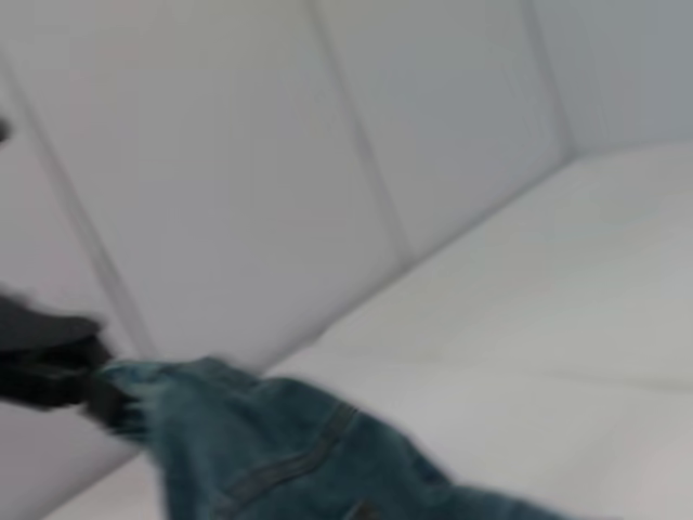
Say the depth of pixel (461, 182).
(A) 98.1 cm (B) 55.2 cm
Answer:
(A) 98.1 cm
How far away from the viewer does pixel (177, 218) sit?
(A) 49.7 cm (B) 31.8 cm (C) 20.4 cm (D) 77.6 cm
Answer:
(D) 77.6 cm
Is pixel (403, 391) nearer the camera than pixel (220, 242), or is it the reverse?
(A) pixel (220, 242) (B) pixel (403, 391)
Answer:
(B) pixel (403, 391)
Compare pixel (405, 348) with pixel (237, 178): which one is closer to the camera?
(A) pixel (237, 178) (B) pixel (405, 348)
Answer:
(B) pixel (405, 348)
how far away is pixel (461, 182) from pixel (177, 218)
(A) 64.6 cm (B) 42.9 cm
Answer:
(B) 42.9 cm
